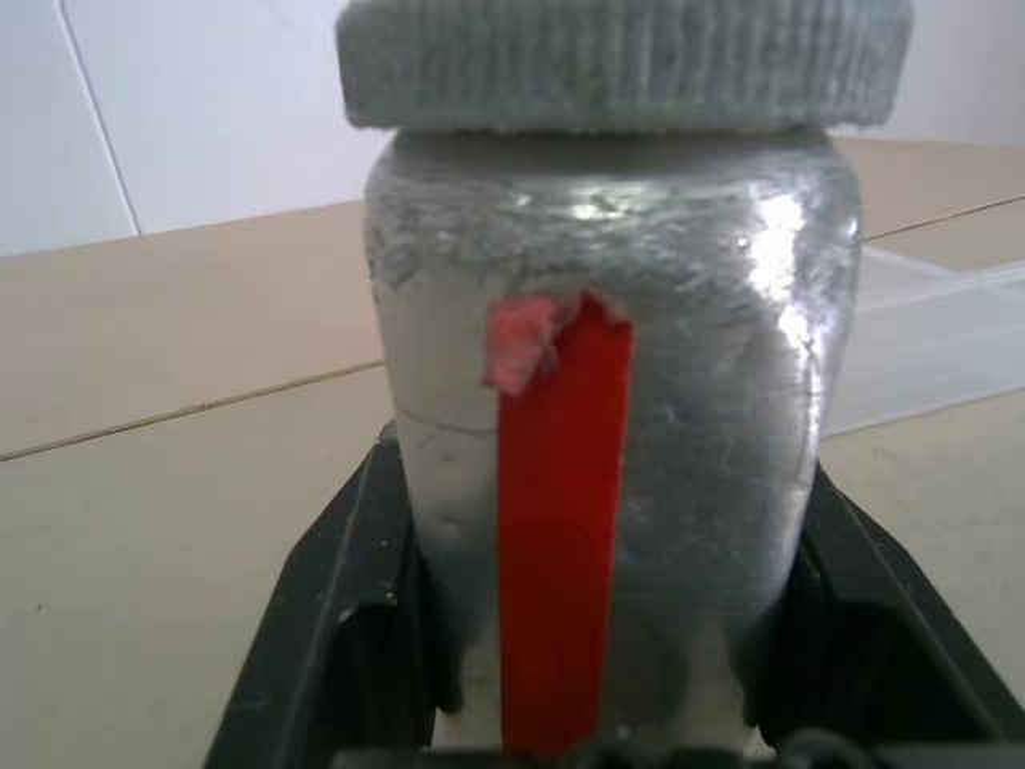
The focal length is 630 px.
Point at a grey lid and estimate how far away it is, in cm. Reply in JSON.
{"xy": [396, 47], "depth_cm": 5.2}
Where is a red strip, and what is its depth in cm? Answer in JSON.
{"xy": [564, 425], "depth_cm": 5.7}
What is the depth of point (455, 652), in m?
0.065
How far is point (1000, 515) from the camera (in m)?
0.142
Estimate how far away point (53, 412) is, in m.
0.224
